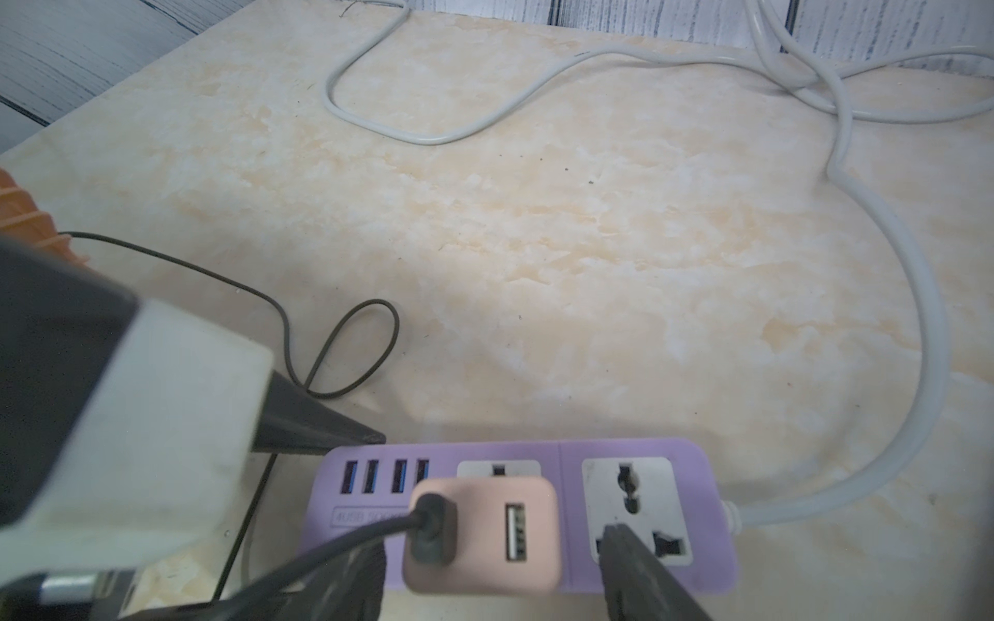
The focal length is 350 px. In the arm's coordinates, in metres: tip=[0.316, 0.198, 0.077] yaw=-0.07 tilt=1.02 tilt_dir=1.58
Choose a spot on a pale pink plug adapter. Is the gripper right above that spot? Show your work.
Pale pink plug adapter: pixel (509, 552)
Going straight down, the gripper lands at: (494, 524)
Gap right in the image ~ 0.004 m
Gap up in the image ~ -0.006 m
Image right, in the arm's axes = (cos(yaw), sin(yaw)) = (cos(-0.07), sin(-0.07)) = (0.998, -0.070)
Image up, in the arm's axes = (-sin(yaw), cos(yaw)) = (0.070, 0.998)
Move = gap right * image right + gap up * image up = 0.004 * (0.998, -0.070) + (-0.006) * (0.070, 0.998) = (0.004, -0.006) m
New position = tip + move = (0.316, 0.198) + (0.004, -0.006) = (0.320, 0.192) m
Distance to move = sqrt(0.004**2 + (-0.006)**2) = 0.007 m
Lined up (within 0.02 m)? 0.007 < 0.02, so yes
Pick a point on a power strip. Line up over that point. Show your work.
Power strip: pixel (643, 484)
Going straight down, the gripper lands at: (494, 524)
Gap right in the image ~ 0.047 m
Gap up in the image ~ 0.013 m
Image right, in the arm's axes = (cos(yaw), sin(yaw)) = (cos(-0.07), sin(-0.07)) = (0.998, -0.070)
Image up, in the arm's axes = (-sin(yaw), cos(yaw)) = (0.070, 0.998)
Move = gap right * image right + gap up * image up = 0.047 * (0.998, -0.070) + 0.013 * (0.070, 0.998) = (0.048, 0.010) m
New position = tip + move = (0.316, 0.198) + (0.048, 0.010) = (0.364, 0.208) m
Distance to move = sqrt(0.048**2 + 0.010**2) = 0.049 m
Lined up before moving (within 0.02 m)? 0.049 >= 0.02, so no
